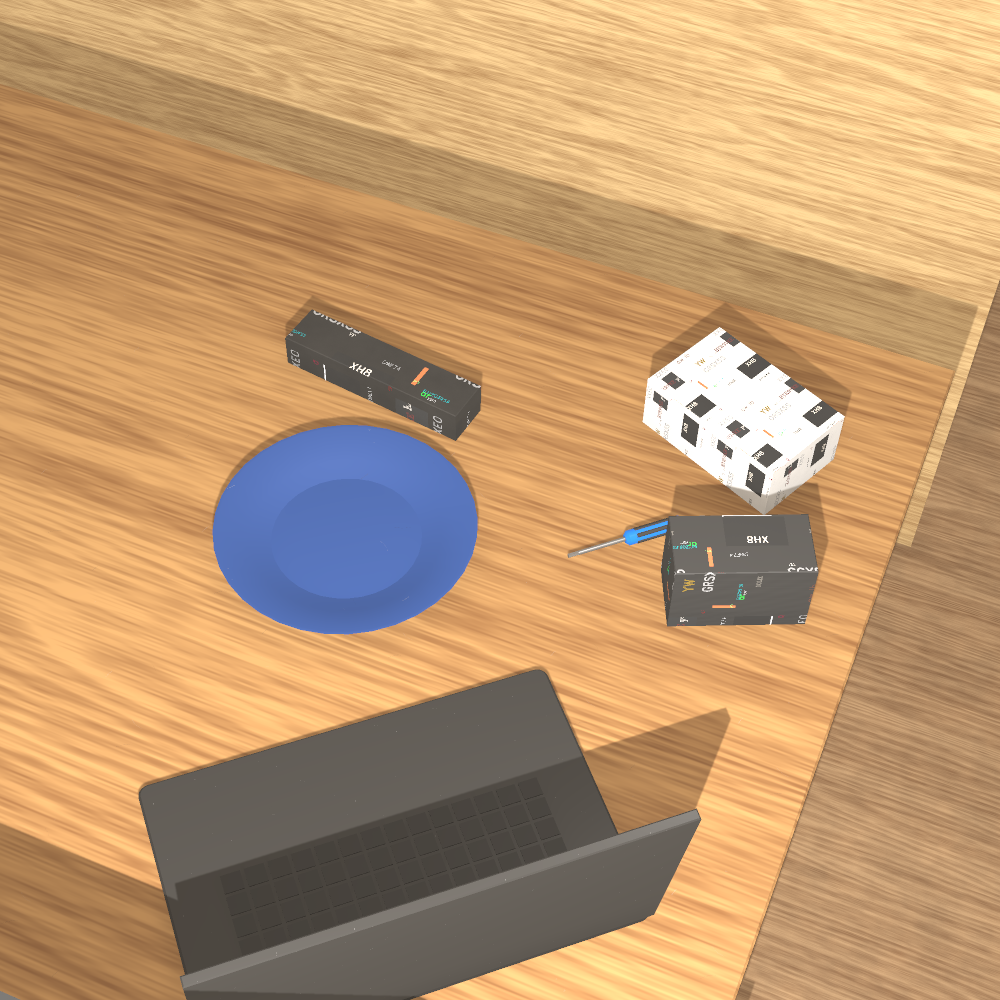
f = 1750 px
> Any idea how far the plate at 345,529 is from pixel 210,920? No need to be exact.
approx 0.4 meters
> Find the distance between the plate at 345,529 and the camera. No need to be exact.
Approximately 1.6 meters.
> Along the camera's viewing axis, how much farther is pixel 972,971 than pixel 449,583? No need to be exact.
Just about 0.5 meters.
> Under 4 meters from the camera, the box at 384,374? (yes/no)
Yes.
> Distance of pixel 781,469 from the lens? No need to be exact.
Roughly 1.6 meters.
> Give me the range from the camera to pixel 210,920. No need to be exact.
About 1.3 meters from the camera.
